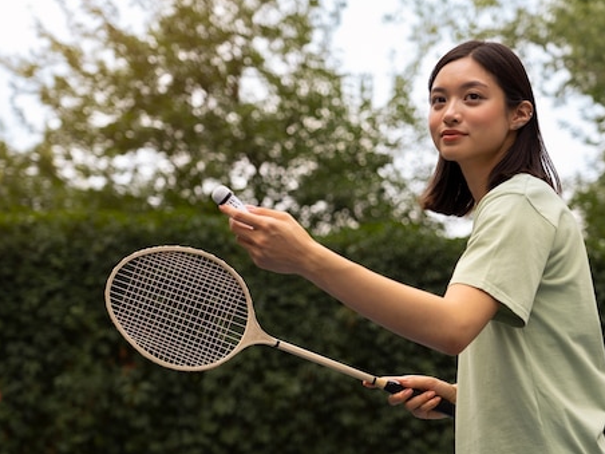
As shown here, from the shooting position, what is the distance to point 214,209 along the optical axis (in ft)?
37.2

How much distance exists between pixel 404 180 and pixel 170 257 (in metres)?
10.0

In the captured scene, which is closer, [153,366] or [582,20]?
[153,366]

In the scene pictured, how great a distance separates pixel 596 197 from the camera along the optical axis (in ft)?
42.5

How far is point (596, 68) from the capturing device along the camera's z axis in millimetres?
12670

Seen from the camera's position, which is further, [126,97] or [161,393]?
[126,97]

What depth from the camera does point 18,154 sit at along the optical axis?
11545 millimetres

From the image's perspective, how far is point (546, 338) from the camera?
6.41ft

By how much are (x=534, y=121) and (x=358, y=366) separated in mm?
4881

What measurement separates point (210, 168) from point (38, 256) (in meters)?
4.67

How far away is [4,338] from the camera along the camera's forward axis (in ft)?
22.6

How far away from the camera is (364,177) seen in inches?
486

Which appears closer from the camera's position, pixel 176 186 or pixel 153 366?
pixel 153 366

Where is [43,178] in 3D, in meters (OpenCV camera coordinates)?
(-2.84, -0.53, 11.20)

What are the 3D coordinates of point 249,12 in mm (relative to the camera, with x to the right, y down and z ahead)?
(-630, -2557, 12094)

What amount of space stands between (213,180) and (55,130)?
207cm

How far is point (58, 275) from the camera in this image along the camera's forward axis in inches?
271

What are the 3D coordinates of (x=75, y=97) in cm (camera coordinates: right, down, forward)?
(-274, -157, 1232)

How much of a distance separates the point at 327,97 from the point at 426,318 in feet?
34.7

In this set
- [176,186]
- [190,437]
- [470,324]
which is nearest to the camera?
[470,324]

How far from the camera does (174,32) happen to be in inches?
471

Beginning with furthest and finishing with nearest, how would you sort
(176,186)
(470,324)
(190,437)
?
(176,186) → (190,437) → (470,324)

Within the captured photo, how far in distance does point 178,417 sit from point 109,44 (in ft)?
21.6
